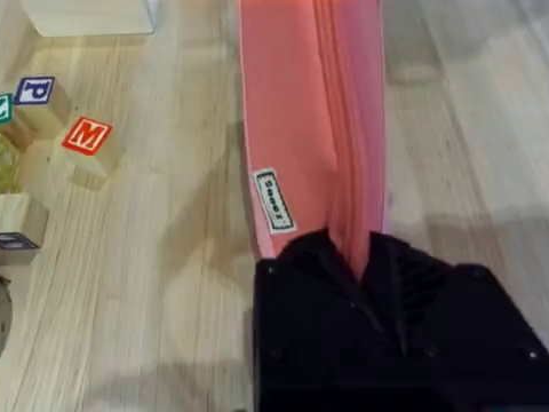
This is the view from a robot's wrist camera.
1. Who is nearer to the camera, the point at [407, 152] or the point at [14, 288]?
The point at [14, 288].
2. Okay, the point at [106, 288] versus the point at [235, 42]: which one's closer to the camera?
The point at [106, 288].
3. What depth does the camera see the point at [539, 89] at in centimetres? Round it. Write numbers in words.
Thirty-five centimetres.
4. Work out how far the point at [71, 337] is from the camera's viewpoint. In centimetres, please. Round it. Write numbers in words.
Twenty-six centimetres.
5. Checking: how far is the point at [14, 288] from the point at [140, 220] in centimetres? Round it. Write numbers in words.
Ten centimetres.
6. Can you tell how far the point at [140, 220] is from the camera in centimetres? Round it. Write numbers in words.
Thirty centimetres.
